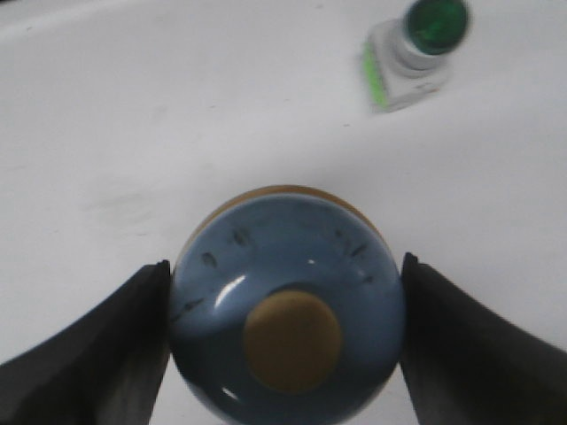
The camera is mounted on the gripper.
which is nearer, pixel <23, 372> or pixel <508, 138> pixel <23, 372>
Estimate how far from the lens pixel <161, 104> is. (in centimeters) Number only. 24.7
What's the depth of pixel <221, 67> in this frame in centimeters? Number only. 25.0
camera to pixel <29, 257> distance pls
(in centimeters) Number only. 23.8
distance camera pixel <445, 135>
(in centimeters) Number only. 25.2
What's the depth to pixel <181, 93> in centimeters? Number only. 24.8
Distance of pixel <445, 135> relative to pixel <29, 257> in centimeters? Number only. 24.2
